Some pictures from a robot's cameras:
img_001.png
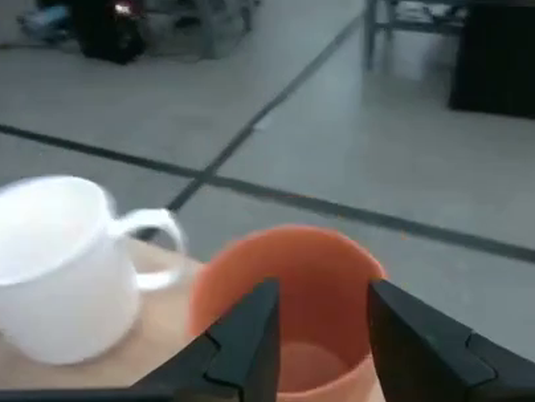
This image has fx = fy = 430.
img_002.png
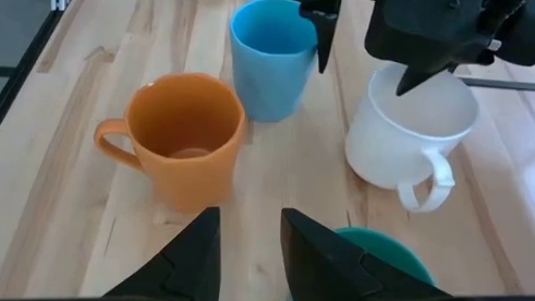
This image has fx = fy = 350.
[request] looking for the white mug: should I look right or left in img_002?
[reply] Right
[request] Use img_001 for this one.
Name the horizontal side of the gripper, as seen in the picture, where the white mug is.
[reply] Left
